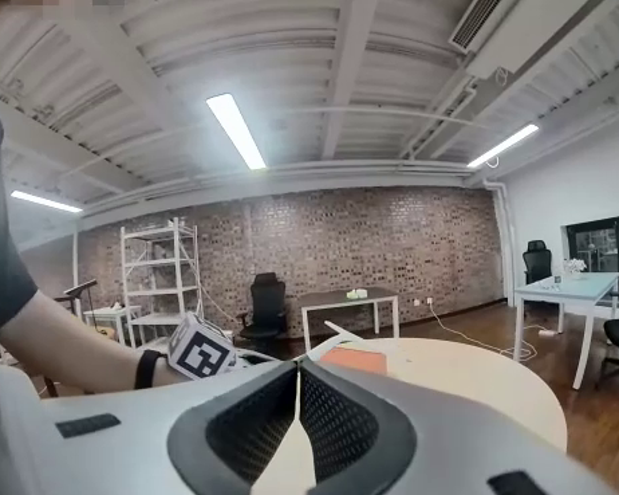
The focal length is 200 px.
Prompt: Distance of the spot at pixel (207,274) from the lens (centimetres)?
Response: 290.7 cm or so.

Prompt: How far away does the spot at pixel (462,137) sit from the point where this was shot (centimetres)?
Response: 267.1 cm, roughly.

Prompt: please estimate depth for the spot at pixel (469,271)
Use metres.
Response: Somewhere near 3.253 m.

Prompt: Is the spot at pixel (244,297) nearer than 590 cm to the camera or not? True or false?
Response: True

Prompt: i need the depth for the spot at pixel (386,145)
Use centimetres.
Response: It's 300.9 cm away.

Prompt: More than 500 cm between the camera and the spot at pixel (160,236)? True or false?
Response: False

